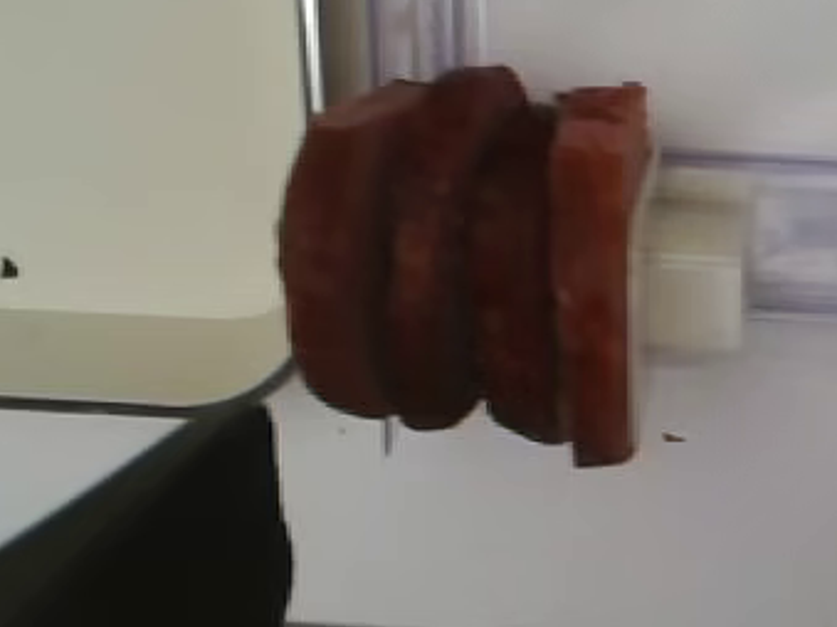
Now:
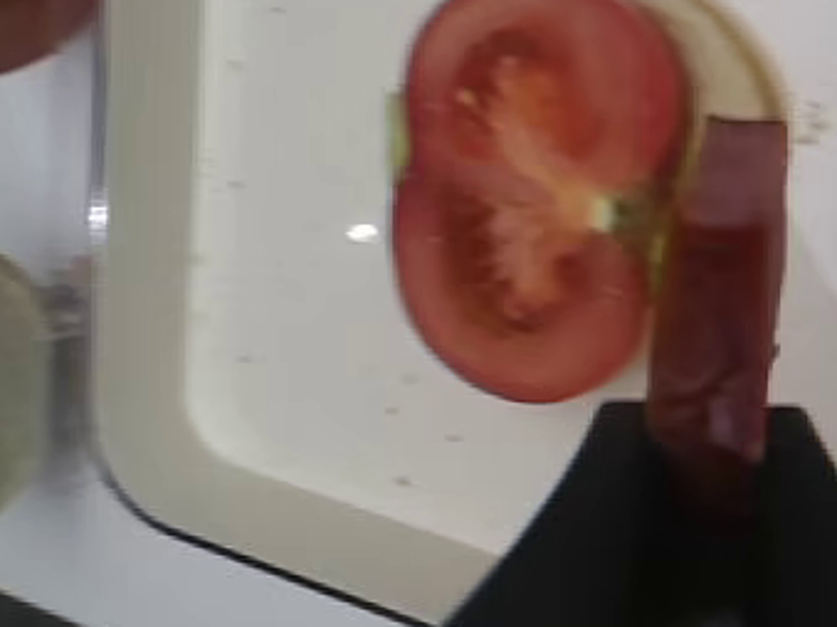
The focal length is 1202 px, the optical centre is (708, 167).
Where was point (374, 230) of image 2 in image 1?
out of view
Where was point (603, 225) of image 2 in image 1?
out of view
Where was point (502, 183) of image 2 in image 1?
out of view
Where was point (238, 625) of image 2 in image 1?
out of view
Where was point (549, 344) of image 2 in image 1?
out of view
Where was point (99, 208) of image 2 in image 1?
out of view
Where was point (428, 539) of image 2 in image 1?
out of view
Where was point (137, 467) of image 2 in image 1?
out of view
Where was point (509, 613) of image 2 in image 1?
on the gripper
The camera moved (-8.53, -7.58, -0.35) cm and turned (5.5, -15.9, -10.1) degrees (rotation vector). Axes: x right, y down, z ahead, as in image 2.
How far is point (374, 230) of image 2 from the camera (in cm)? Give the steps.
Same point in image 1: out of view, so can't triangulate
Depth ≈ 30.6 cm
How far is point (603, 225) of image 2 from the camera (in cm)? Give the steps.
Same point in image 1: out of view, so can't triangulate
Depth ≈ 25.7 cm
